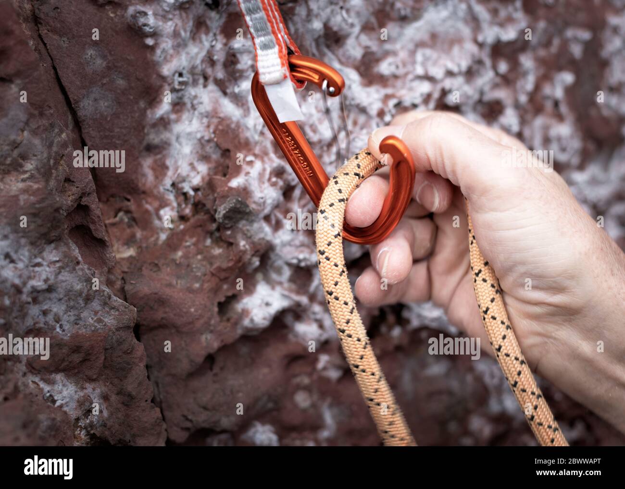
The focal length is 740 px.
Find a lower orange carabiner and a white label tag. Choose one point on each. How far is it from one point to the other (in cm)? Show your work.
Lower orange carabiner: at (316, 168), depth ≈ 32.6 cm
White label tag: at (283, 101), depth ≈ 30.7 cm
Gap in the image plane ≈ 2.9 cm
Depth gap = 32.6 - 30.7 = 1.9 cm
Total distance = √(gap in the image plane² + depth gap²) = √(2.9² + 1.9²) = 3.5 cm
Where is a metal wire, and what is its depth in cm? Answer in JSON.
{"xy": [332, 127], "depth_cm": 36.1}
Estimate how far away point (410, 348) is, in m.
0.410
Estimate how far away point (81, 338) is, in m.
0.300
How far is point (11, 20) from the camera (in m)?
0.286
